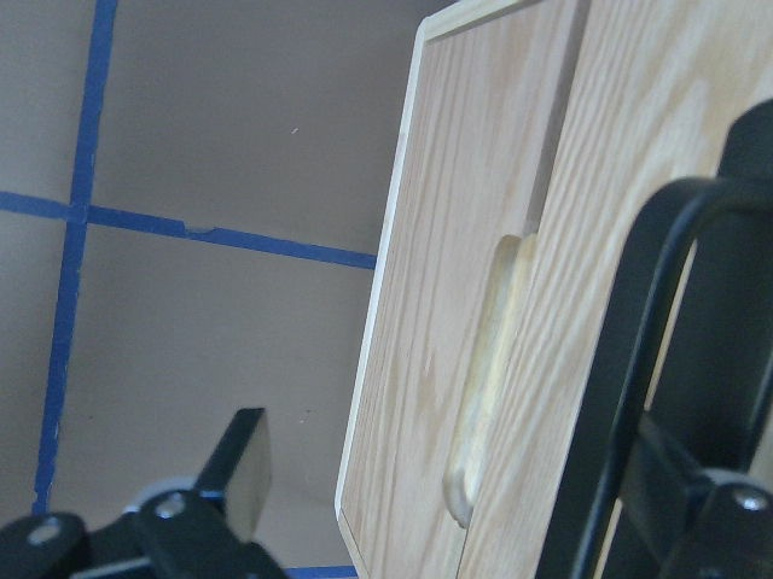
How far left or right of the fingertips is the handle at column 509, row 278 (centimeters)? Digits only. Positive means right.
3.2

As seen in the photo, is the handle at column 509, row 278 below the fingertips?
no

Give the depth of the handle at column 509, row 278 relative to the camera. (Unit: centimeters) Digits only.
22.4

